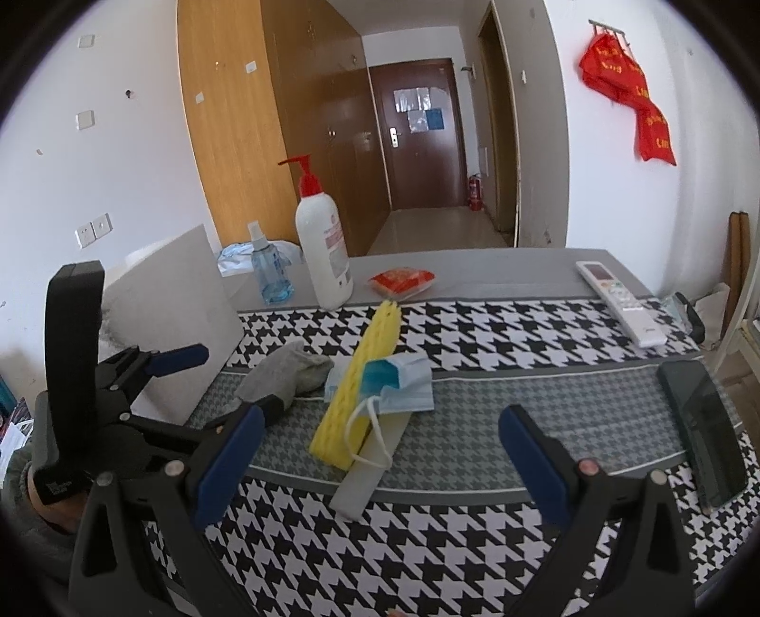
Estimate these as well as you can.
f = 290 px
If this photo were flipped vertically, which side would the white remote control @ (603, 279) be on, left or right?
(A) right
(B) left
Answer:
A
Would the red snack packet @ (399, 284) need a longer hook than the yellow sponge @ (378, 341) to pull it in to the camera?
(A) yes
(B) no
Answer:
A
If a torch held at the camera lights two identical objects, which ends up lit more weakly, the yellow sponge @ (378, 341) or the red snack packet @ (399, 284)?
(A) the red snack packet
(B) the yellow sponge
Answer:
A
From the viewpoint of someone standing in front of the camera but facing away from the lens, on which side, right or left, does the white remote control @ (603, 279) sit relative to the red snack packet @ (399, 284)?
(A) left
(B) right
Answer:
B
